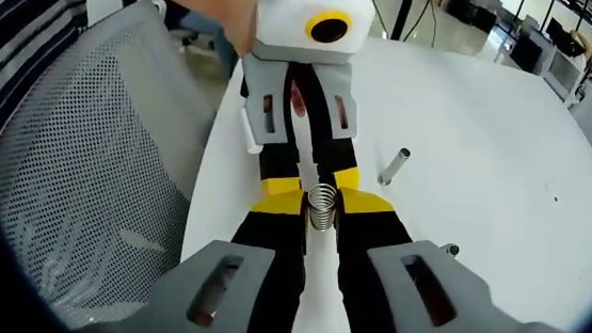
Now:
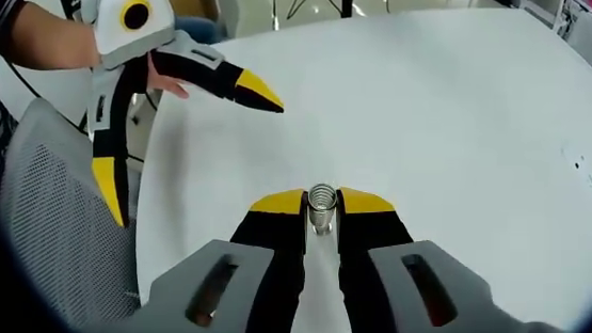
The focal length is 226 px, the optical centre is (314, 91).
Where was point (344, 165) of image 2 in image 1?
[400, 145]
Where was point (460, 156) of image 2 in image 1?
[475, 162]
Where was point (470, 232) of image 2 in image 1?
[478, 214]
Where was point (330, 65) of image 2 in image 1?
[391, 75]
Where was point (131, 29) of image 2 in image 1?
moved
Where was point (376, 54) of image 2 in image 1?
[424, 78]
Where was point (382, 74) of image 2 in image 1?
[428, 93]
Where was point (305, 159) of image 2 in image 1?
[374, 134]
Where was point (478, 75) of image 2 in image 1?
[494, 115]
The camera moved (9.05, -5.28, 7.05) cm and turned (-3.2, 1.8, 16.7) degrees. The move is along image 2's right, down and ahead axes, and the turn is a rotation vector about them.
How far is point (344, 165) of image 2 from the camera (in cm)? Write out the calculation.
Match in image 1: (400, 145)
Lens distortion: too large to triangulate
Estimated depth ≈ 21.7 cm
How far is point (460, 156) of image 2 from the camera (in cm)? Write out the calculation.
Match in image 1: (475, 162)
Lens distortion: too large to triangulate
Estimated depth ≈ 20.8 cm
